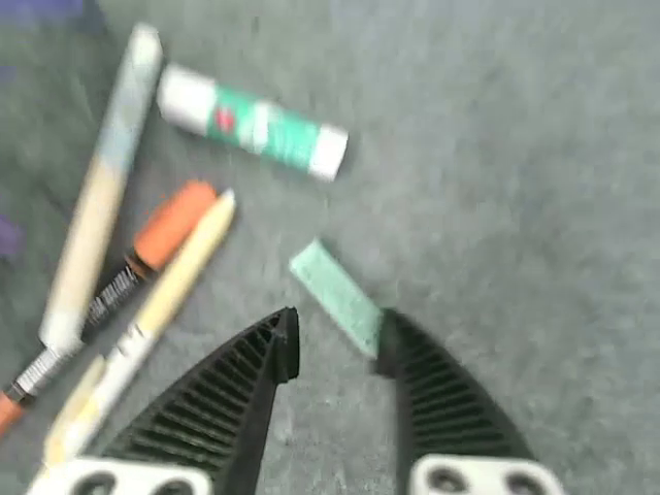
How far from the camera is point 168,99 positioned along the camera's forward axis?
201 millimetres

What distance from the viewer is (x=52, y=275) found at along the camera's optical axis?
0.20m

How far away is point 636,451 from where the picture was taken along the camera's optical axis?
22.9 centimetres

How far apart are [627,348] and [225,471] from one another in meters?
0.23

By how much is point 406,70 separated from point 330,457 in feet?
0.62

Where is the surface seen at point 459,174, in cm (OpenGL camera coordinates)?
(6.0, 3.7, -23.4)

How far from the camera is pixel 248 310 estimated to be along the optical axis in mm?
209

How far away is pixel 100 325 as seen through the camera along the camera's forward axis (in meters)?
0.20

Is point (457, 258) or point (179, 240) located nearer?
point (179, 240)

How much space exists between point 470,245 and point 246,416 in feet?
0.54

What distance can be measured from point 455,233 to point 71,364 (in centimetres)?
18.1

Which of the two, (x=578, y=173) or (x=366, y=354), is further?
(x=578, y=173)

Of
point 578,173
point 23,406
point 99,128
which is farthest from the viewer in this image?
point 578,173

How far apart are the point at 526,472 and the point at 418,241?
6.13 inches

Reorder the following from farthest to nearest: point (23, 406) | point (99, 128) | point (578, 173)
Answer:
point (578, 173) > point (99, 128) > point (23, 406)

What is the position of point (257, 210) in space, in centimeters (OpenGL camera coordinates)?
(-3.9, 1.7, -21.6)

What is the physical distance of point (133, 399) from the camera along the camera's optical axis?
19.8 cm

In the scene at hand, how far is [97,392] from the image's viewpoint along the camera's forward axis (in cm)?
18.8

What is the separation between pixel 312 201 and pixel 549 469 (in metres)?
0.17

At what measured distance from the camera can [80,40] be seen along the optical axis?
21.5 centimetres

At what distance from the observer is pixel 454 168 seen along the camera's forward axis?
23.4 cm

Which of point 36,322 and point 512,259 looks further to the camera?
point 512,259

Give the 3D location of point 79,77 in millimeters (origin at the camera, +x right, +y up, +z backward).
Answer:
(-119, 78, -213)
